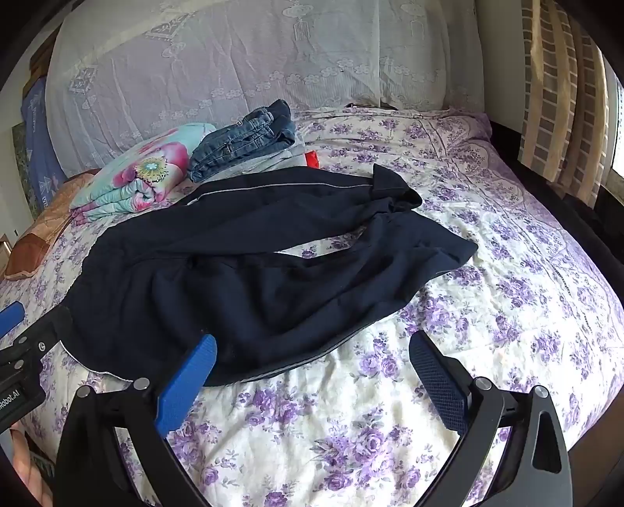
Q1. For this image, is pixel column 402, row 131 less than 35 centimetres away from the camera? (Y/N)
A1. N

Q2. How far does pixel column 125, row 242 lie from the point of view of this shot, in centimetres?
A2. about 32.7 centimetres

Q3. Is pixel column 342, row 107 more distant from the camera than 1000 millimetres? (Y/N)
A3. N

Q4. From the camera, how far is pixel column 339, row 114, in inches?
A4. about 24.9 inches

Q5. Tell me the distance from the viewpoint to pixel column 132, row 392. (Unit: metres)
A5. about 0.055 metres

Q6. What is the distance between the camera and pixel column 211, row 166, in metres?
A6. about 0.413 metres

